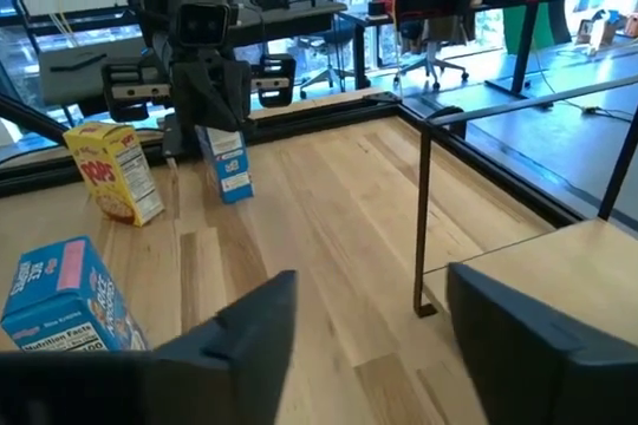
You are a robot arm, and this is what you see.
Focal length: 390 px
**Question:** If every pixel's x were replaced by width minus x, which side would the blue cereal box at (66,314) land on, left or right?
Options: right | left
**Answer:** right

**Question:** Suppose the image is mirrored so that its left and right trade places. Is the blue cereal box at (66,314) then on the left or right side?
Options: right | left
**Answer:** right

